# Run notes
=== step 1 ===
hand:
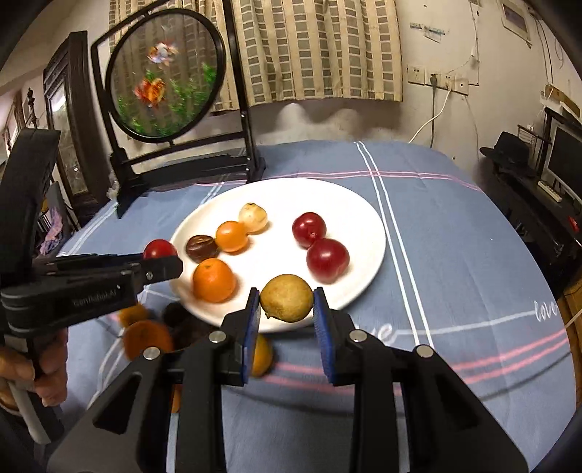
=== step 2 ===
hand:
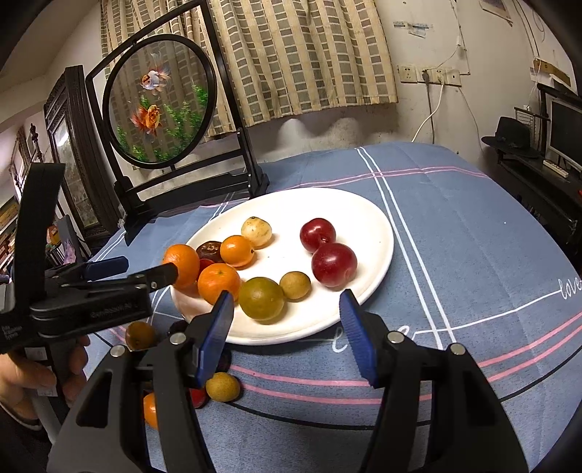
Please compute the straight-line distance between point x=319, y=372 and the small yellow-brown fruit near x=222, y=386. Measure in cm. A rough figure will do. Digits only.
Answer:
7
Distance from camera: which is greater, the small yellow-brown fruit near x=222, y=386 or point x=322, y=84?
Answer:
point x=322, y=84
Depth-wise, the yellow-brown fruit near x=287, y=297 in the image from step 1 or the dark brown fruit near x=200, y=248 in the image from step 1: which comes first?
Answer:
yellow-brown fruit
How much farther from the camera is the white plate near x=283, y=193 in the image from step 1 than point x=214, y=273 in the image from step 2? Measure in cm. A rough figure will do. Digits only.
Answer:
13
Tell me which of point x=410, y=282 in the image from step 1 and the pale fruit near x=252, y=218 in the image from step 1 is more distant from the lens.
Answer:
pale fruit near x=252, y=218 in the image from step 1
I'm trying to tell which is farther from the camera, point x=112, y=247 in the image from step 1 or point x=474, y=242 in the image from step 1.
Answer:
point x=112, y=247 in the image from step 1
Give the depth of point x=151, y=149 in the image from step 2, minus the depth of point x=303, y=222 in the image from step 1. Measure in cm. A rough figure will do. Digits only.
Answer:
14
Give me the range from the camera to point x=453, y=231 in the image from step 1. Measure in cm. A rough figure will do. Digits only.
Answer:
23
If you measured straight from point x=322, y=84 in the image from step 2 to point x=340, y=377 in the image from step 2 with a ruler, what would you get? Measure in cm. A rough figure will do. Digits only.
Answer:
96
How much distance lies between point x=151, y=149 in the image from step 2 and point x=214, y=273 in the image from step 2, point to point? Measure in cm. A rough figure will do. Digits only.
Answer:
37
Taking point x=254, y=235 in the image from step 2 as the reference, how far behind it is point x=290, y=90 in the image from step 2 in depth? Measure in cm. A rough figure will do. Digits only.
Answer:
49
